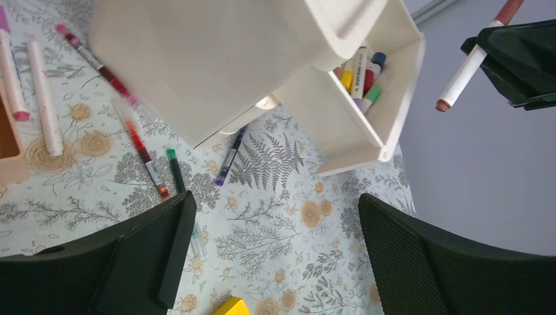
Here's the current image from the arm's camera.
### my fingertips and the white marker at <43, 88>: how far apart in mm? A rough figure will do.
293 mm

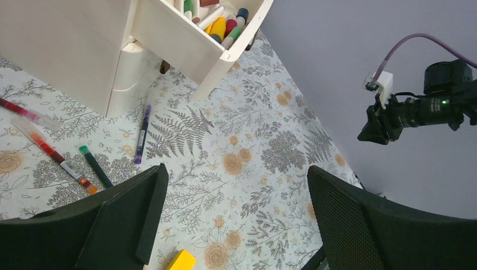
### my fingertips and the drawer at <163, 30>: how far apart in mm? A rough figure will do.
197 mm

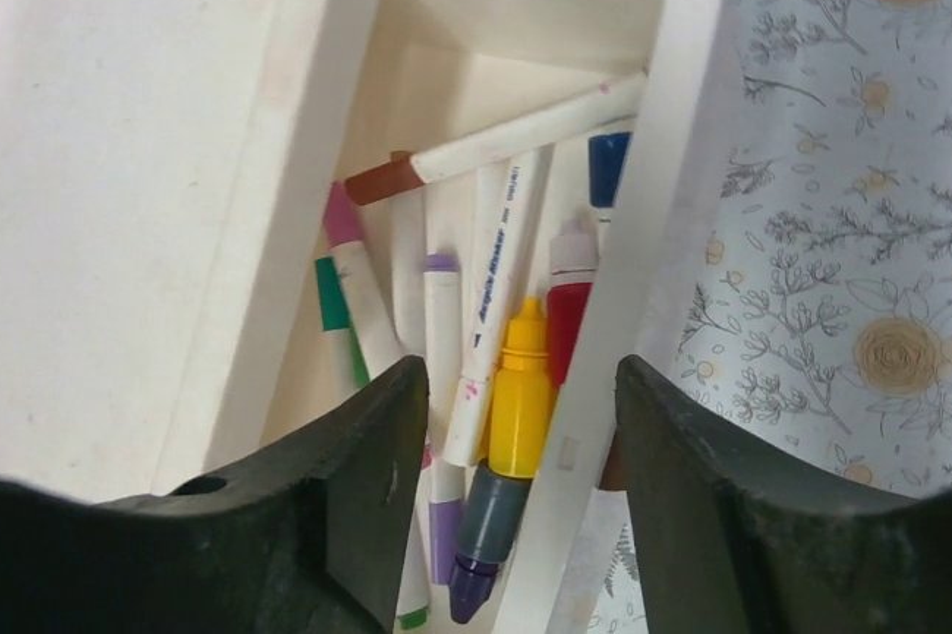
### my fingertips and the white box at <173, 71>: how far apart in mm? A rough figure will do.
152 mm

